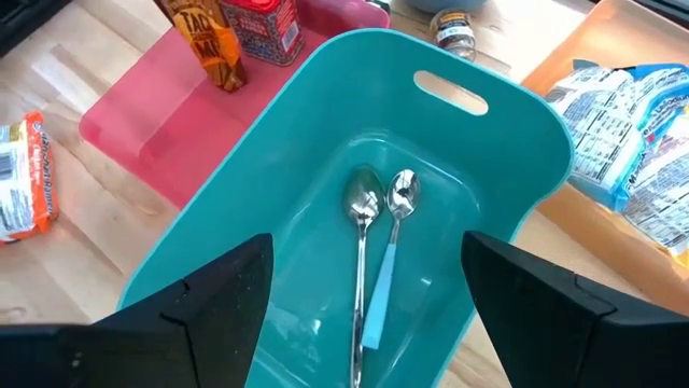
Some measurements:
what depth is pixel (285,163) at roughly 282 mm
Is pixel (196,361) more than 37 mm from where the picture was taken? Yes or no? yes
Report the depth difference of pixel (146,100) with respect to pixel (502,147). roughly 101 mm
